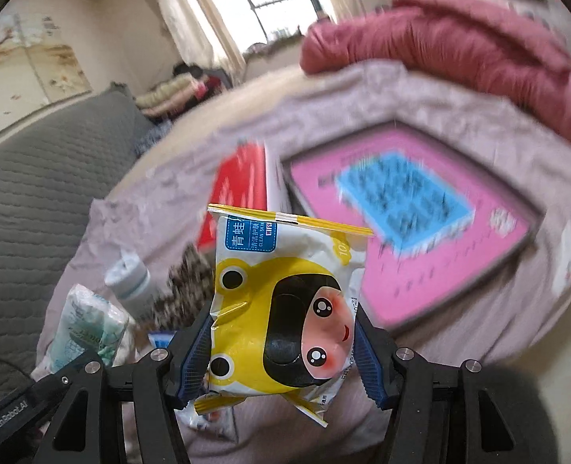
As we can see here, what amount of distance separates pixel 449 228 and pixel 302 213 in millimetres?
174

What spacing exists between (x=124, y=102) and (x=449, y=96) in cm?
190.1

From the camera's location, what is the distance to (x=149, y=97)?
150.5cm

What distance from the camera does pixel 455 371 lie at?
0.061 metres

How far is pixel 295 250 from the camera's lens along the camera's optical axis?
0.101 metres

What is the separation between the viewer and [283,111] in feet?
2.082

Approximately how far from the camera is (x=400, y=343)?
0.156 metres

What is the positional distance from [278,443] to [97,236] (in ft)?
2.267

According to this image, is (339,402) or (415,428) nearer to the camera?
(415,428)

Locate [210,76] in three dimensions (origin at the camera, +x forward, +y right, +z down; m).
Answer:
(2.093, -0.776, -1.630)

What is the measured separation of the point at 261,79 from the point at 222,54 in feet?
4.009

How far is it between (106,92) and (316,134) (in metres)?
1.709

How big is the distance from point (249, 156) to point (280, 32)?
11.740 ft

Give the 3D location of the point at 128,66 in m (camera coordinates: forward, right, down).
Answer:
(1.805, -1.709, -1.849)

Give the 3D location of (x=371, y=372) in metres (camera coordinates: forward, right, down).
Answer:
(0.073, 0.031, 0.050)

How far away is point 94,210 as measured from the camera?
0.682 metres

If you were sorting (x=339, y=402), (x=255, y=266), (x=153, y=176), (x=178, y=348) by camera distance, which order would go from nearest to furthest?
1. (x=178, y=348)
2. (x=255, y=266)
3. (x=339, y=402)
4. (x=153, y=176)

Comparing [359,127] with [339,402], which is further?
[359,127]

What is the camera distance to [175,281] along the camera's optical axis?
0.706 ft

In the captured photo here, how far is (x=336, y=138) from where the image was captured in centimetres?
37.3

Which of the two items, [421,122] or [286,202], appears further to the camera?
[421,122]

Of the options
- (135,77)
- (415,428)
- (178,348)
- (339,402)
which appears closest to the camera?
(415,428)

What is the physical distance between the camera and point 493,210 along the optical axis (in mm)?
198
